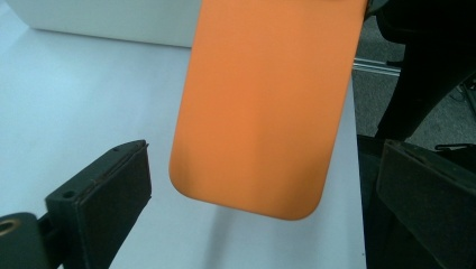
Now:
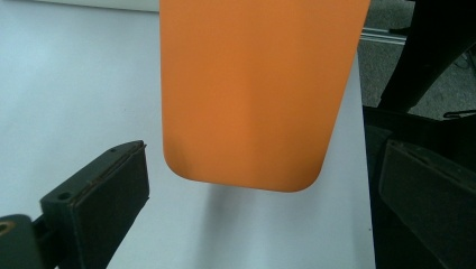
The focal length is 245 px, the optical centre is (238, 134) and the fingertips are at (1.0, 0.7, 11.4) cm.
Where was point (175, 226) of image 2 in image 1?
[181, 245]
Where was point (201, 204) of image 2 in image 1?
[207, 225]
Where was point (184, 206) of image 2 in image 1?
[190, 226]
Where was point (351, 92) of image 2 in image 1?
[347, 124]
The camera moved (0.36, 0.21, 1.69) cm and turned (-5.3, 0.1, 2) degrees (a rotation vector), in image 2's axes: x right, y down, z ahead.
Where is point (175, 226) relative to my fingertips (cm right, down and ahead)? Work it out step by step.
Match in image 1: (181, 245)
Lens distortion: small
Corrected for the turn = (181, 245) rotated by (5.3, -0.1, -2) degrees = (186, 221)
Disparity in x = 186 - 175 = 11 px
Pixels from centre = 186 - 238 = -52 px
Depth = (focal length × move right - pixels from centre × move ahead) / disparity = (245 × 0.36 - (-52) × 1.69) / 11 = (88.2 - (-87.88)) / 11 = 176.08 / 11 = 16.0 cm
Right of the camera = (x - centre x) × depth / focal length = (175 - 238) × 16.0 / 245 = -4.1 cm
Down from the camera = (y - centre y) × depth / focal length = (226 - 134) × 16.0 / 245 = 6.0 cm
From the fingertips = (right, down, depth) - fingertips = (-4.1, 6.0, 16.0) - (1.0, 0.7, 11.4) = (-5.1, 5.3, 4.6) cm
Between the fingers? no
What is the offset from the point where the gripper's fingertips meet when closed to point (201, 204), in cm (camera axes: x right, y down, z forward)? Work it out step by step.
Match in image 1: (207, 225)
Lens distortion: small
Corrected for the turn = (207, 225) rotated by (5.3, -0.1, -2) degrees = (210, 201)
Disparity in x = 210 - 201 = 9 px, too small to triangulate
Estimated depth ≈ 17.0 cm
Right of the camera = (x - centre x) × depth / focal length = (201 - 238) × 17.0 / 245 = -2.6 cm
Down from the camera = (y - centre y) × depth / focal length = (204 - 134) × 17.0 / 245 = 4.9 cm
From the fingertips = (right, down, depth) - fingertips = (-2.6, 4.9, 17.0) - (1.0, 0.7, 11.4) = (-3.6, 4.2, 5.6) cm
Between the fingers? no
